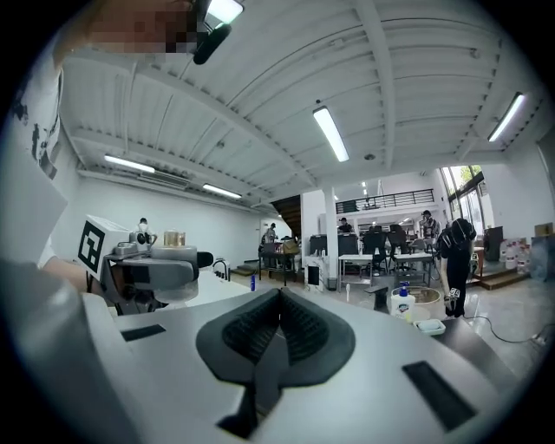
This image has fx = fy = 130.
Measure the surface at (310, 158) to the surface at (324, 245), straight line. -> roughly 2.37 m
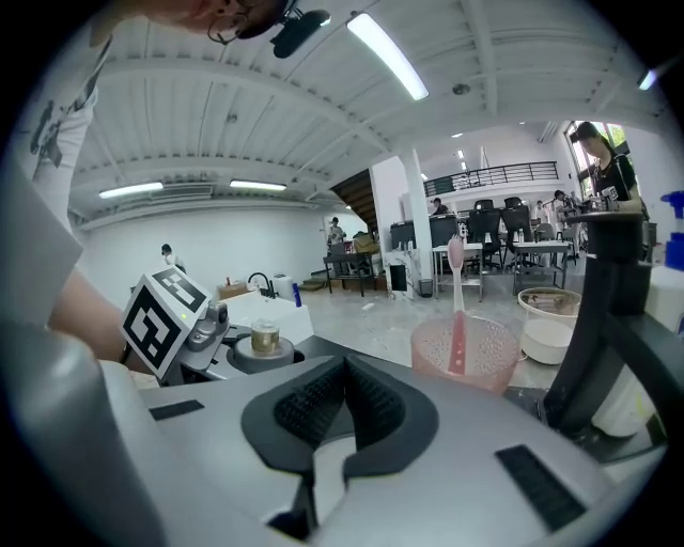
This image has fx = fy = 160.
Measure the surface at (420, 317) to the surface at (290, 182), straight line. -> roughly 3.89 m
